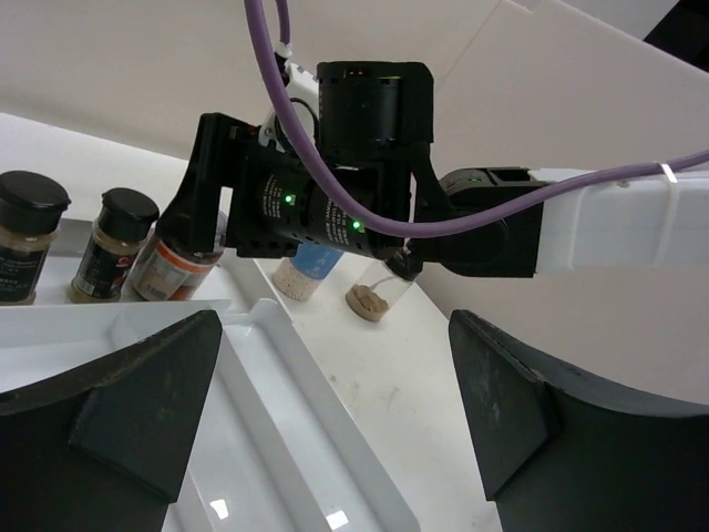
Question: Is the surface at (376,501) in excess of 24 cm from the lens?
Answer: yes

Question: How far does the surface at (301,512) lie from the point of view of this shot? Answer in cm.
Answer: 32.4 cm

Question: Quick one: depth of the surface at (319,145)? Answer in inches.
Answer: 10.7 in

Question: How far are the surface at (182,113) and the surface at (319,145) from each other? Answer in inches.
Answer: 18.7 in

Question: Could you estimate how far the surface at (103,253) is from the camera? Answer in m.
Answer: 0.330 m

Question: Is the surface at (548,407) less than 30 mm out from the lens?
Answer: no

